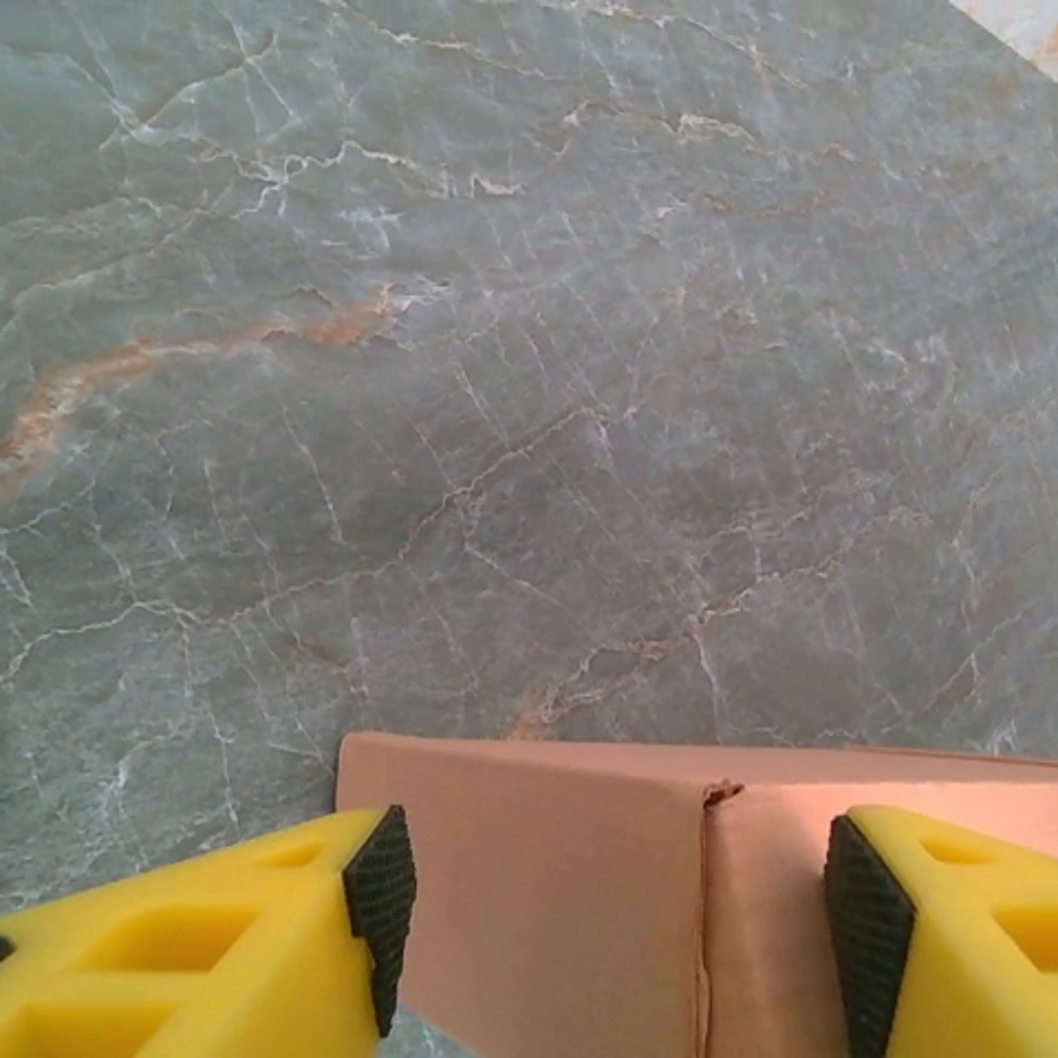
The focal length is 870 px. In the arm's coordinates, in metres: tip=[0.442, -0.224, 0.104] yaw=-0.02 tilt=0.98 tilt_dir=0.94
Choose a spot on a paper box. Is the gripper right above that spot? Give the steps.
Paper box: at (549, 873)
Where the gripper would land: (302, 832)
Offset right in the picture ~ 0.006 m
Offset up in the picture ~ -0.004 m
Picture right, in the arm's axes = (cos(yaw), sin(yaw)) = (cos(-0.02), sin(-0.02)) = (1.000, -0.020)
Picture up, in the arm's axes = (-sin(yaw), cos(yaw)) = (0.020, 1.000)
Move = offset right * picture right + offset up * picture up = 0.006 * (1.000, -0.020) + (-0.004) * (0.020, 1.000) = (0.006, -0.004) m
New position = tip + move = (0.442, -0.224) + (0.006, -0.004) = (0.448, -0.228) m
Distance to move = sqrt(0.006**2 + (-0.004)**2) = 0.007 m
Lined up (within 0.02 m)? 0.007 < 0.02, so yes
